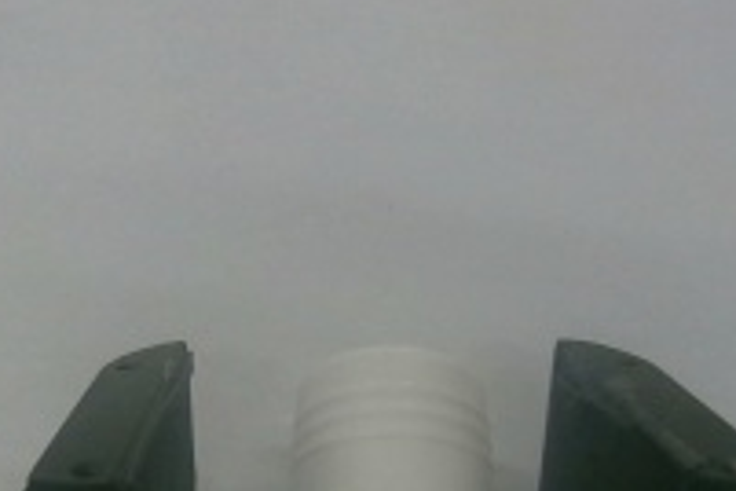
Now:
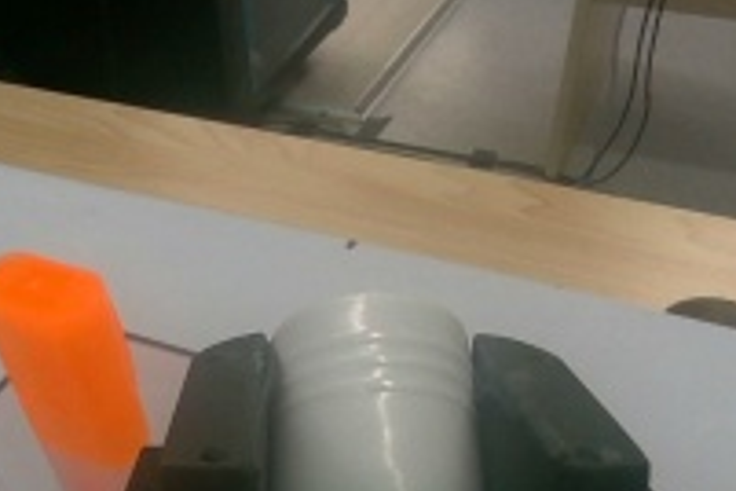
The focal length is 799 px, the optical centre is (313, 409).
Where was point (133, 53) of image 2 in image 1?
out of view
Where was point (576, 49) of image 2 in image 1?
out of view
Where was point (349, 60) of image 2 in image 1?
out of view
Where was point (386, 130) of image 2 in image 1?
out of view
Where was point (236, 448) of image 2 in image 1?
on the gripper
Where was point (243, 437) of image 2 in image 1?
on the gripper
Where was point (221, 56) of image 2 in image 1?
out of view
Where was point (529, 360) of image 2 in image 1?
on the gripper
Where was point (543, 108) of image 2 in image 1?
out of view
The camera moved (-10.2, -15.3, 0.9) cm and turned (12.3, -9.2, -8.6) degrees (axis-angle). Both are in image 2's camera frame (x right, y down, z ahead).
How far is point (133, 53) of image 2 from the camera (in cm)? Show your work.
Match in image 1: out of view, so can't triangulate
Estimated depth: about 136.7 cm
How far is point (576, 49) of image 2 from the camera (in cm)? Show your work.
Match in image 1: out of view, so can't triangulate
Estimated depth: about 139.1 cm
